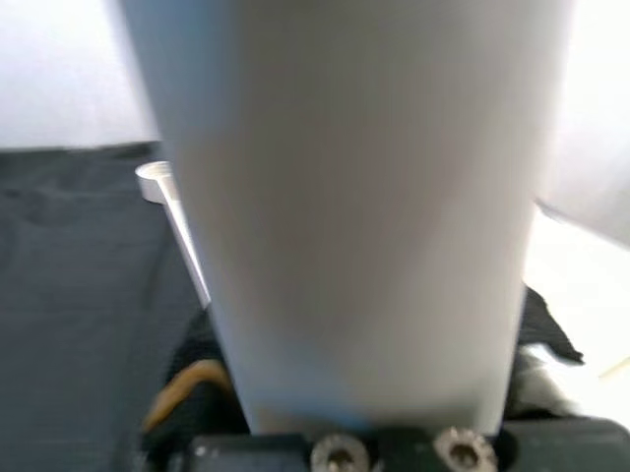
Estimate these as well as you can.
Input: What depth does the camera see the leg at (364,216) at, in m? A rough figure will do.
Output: 0.05 m.
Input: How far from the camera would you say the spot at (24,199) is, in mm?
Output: 433 mm.
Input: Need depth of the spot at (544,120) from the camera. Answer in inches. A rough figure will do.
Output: 2 in.
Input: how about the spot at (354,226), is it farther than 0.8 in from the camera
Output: Yes.
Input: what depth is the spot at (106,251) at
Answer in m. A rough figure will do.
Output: 0.37 m.
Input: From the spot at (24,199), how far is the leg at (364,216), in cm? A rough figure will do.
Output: 50 cm.
